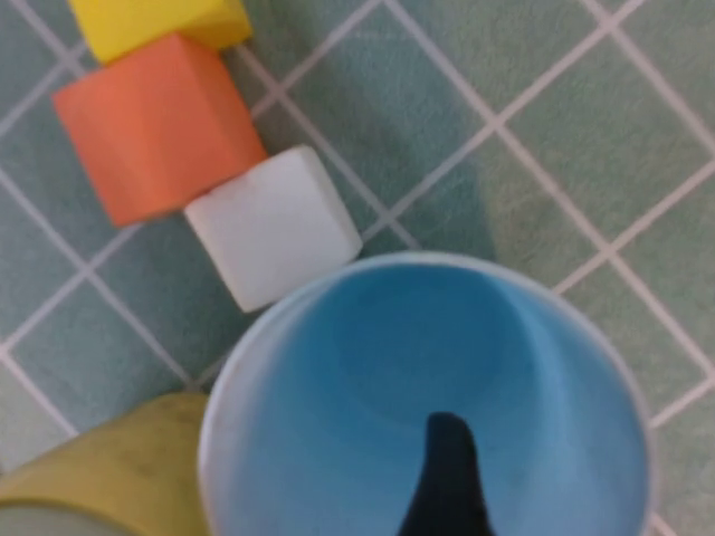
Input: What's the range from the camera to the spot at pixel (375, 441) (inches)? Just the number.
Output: 7.3
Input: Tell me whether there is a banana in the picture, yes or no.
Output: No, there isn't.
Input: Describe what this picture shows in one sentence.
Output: A close-up view from above shows a blue cup, a rounded yellow object and yellow, orange and white blocks on a green surface with a grid of pale lines.
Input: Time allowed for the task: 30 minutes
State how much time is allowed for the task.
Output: The time allowed for the task is 30 minutes.
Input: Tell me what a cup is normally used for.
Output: Holding drinks
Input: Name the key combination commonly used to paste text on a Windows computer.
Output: Ctrl+V
